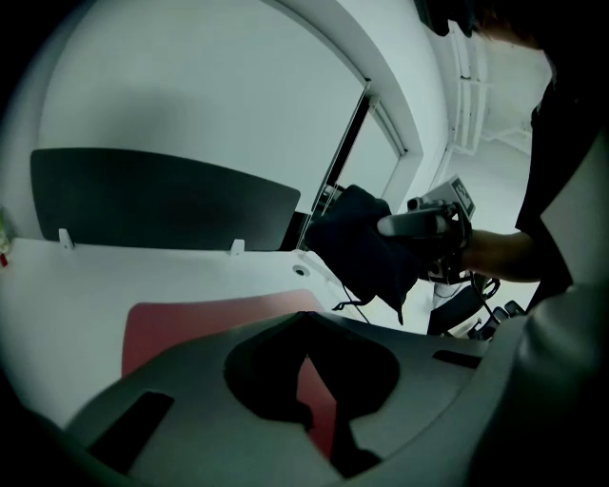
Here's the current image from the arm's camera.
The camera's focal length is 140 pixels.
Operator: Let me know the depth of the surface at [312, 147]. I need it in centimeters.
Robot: About 60.8 centimeters
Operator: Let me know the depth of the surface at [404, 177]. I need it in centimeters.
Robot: About 112.1 centimeters
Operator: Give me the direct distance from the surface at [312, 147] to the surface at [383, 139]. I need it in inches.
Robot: About 28.1 inches
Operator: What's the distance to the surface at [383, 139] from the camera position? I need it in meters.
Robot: About 0.886 meters
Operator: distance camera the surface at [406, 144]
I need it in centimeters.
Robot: About 97.3 centimeters
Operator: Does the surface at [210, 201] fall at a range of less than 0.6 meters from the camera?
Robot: Yes
